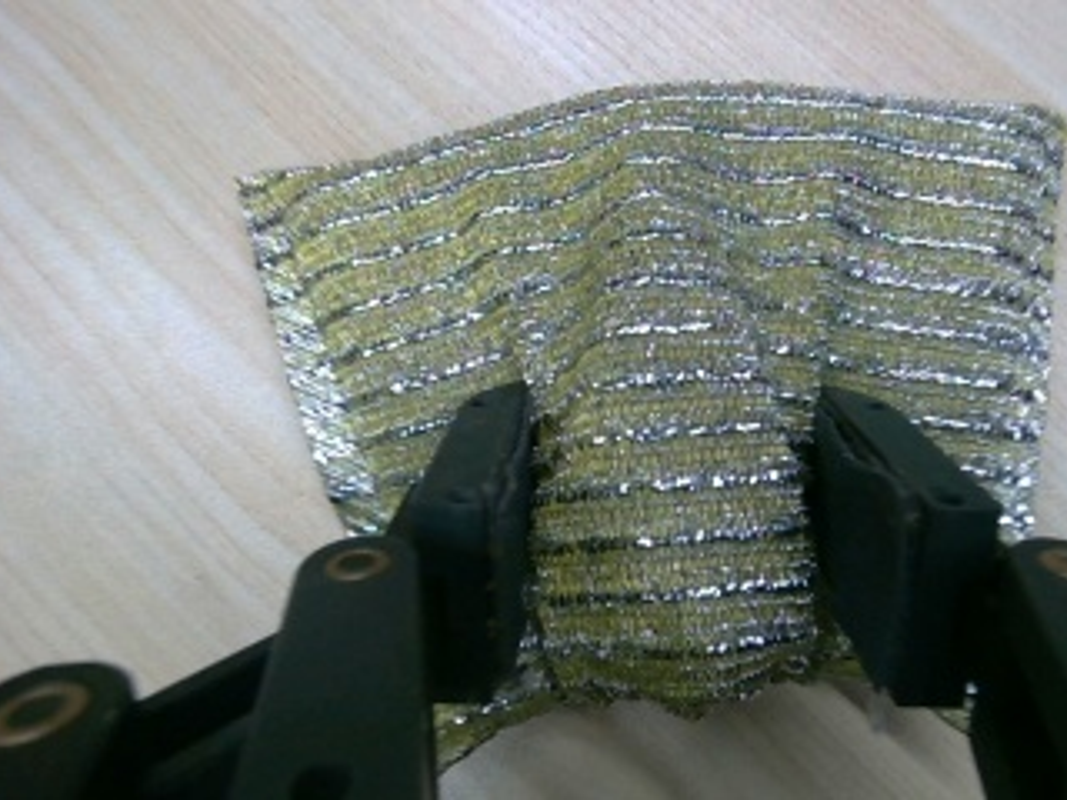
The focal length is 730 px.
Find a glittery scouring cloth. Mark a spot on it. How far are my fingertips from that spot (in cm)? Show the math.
Where the fingertips would meet: pixel (662, 441), depth ≈ 11.2 cm
Glittery scouring cloth: pixel (681, 251), depth ≈ 9.1 cm
Forward = object depth - fingertip depth = 9.1 - 11.2 = -2.1 cm
Right of the fingertips ≈ 0.1 cm
Down from the fingertips ≈ -2.5 cm
Distance = sqrt(forward^2 + right^2 + down^2) = sqrt((-2.1)^2 + 0.1^2 + (-2.5)^2) = 3.3 cm
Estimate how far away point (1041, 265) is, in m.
0.115
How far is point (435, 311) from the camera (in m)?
0.100
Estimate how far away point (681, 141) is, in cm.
10.0
